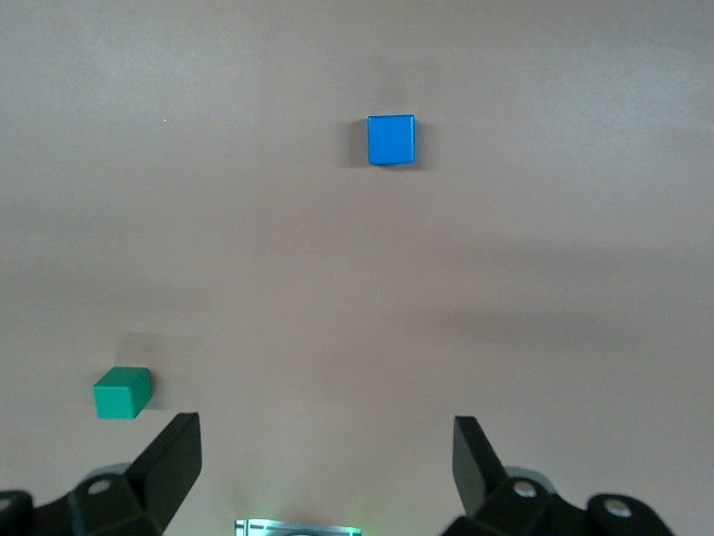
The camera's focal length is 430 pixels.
point-to-point distance the green cube at pixel (121, 393)–the blue block at pixel (391, 139) (inches): 18.1
camera range to the green cube at pixel (121, 393) (inches): 21.6
the blue block at pixel (391, 139) depth from viewpoint (inches): 17.9
range to pixel (673, 308) (inches): 22.1
lens-to-pixel (573, 408) distance (inches): 23.8
camera depth of pixel (509, 137) (inches): 19.8
viewer distance to pixel (434, 408) (inches): 23.9
sensor-to-pixel (408, 313) distance (inches): 22.3
